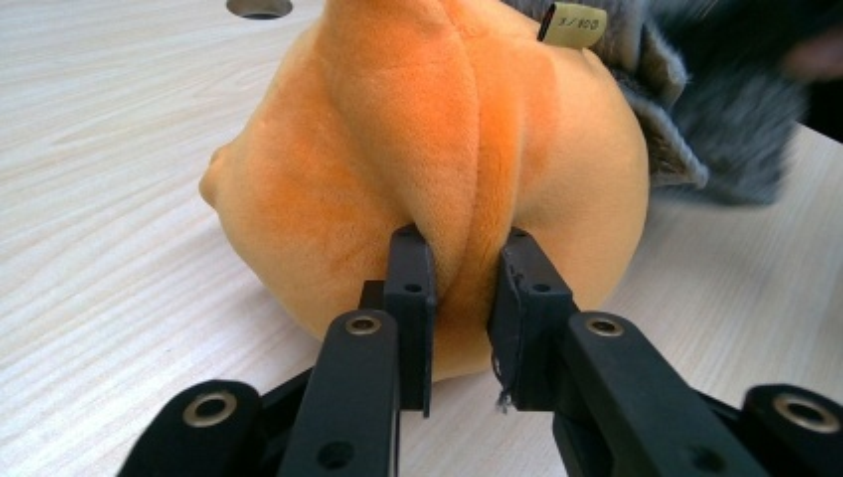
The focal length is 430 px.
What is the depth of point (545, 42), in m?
0.105
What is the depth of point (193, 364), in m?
0.157
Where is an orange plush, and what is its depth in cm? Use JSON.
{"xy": [438, 124], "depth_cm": 8.8}
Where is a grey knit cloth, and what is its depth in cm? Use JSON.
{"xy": [710, 122], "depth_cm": 17.5}
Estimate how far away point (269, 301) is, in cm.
17.7
